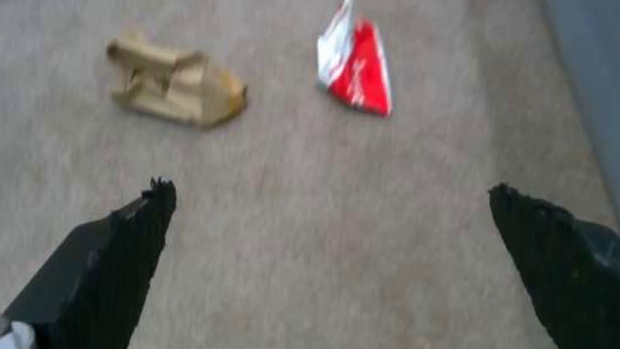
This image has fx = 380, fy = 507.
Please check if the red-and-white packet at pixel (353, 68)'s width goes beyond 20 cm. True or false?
false
